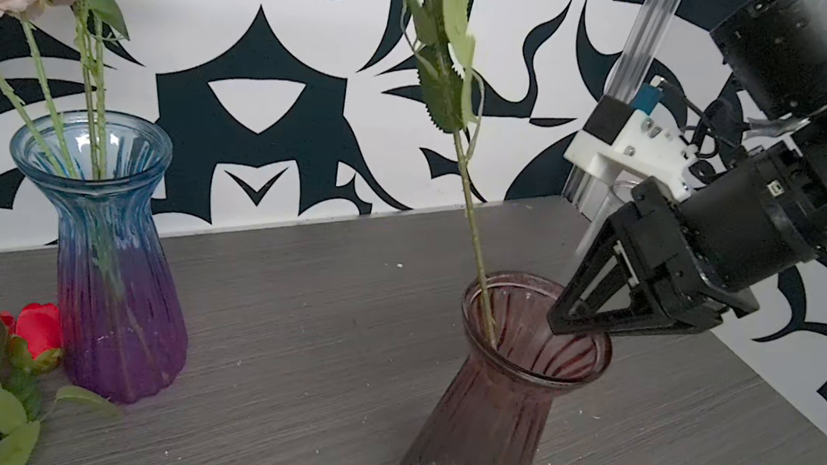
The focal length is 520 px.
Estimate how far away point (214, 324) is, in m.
0.574
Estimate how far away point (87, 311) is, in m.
0.422
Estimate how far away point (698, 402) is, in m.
0.635
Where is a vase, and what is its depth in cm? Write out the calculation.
Position in the image: (119, 298)
Opposite edges: (82, 111), (152, 394)
Apparent size = sqrt((152 - 82)^2 + (394 - 111)^2) = 292 px
Actual size ≈ 22.8 cm
Depth = focal length * actual size / apparent size = 520 * 22.8 / 292 = 40.6 cm
